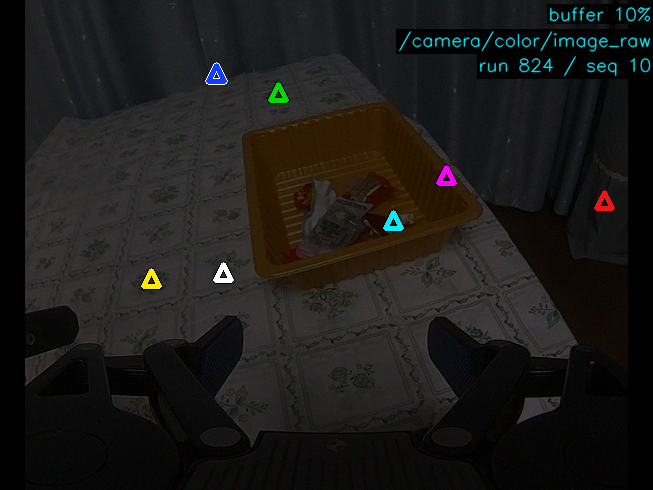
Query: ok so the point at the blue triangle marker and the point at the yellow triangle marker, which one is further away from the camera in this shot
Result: The point at the blue triangle marker is further.
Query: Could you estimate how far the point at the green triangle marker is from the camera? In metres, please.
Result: That's 0.762 meters.
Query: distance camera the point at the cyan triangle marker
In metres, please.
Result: Approximately 0.429 meters.
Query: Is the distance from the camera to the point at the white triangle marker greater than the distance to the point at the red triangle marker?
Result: No.
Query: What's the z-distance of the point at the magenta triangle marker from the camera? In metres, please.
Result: 0.394 meters or so.
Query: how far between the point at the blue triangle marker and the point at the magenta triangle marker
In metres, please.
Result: ~0.733 meters
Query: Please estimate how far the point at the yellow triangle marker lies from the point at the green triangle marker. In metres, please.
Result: It's about 0.489 meters.
